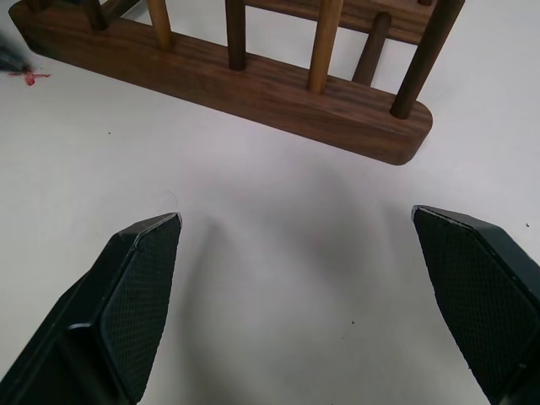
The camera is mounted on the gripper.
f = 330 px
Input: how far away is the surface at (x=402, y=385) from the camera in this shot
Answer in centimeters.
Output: Depth: 9.8 cm.
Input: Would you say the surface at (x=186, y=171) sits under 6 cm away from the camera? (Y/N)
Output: N
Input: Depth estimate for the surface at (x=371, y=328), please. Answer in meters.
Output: I'd estimate 0.107 m.
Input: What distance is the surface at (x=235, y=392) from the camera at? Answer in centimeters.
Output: Maybe 9.8 cm.
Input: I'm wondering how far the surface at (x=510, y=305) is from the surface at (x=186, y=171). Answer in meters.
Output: Close to 0.114 m.
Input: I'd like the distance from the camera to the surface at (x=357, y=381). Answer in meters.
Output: Estimated at 0.099 m.
